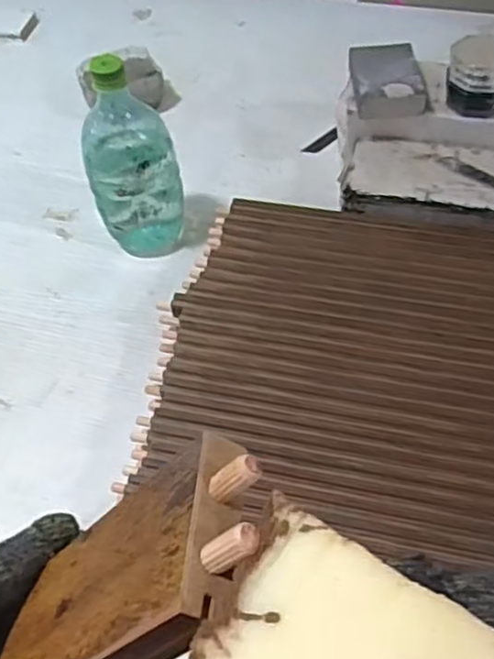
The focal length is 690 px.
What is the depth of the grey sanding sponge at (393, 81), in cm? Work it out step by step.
Edge pixels: (350, 80), (424, 80)
True span ≈ 8.1 cm
Span in pixels = 424 - 350 = 74 px
Depth = focal length * true span / span in pixels = 690 * 8.1 / 74 = 75.5 cm
